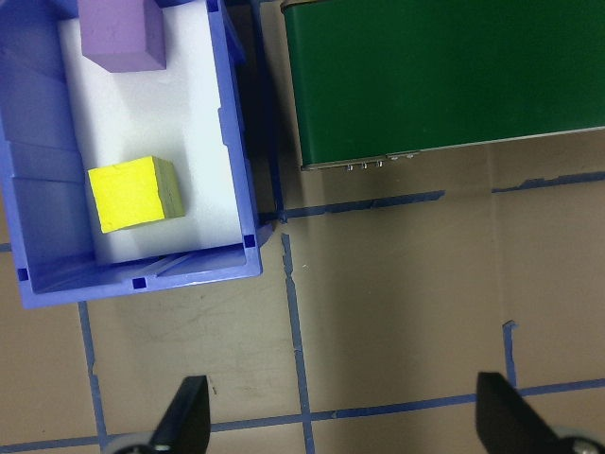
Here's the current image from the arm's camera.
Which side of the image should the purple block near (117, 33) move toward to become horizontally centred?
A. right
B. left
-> A.
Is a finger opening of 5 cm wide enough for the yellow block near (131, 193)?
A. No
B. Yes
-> A.
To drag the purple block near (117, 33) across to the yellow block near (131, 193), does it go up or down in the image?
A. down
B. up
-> A.
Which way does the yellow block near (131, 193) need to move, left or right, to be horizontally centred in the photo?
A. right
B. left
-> A.
